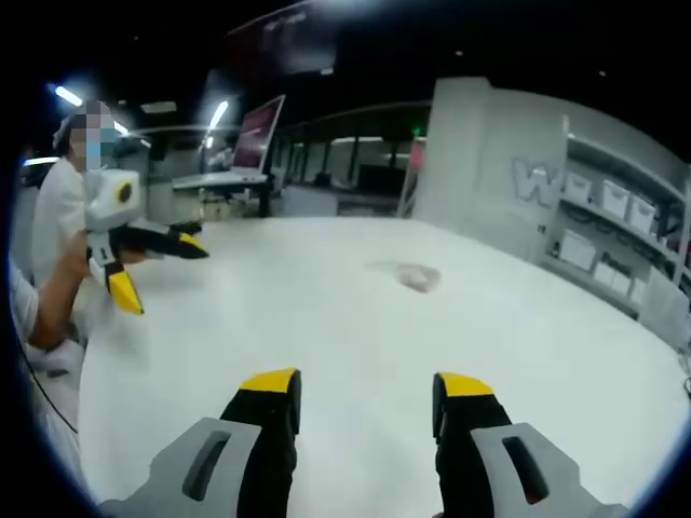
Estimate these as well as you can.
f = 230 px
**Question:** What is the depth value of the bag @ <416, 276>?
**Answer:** It's about 42.1 cm away.

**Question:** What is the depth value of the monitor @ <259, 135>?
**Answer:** It's about 54.9 cm away.

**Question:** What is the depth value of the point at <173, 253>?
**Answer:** It's about 23.4 cm away.

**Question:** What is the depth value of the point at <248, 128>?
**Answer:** It's about 62.1 cm away.

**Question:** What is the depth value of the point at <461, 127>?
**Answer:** It's about 235.9 cm away.

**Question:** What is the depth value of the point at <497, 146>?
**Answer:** It's about 214.3 cm away.

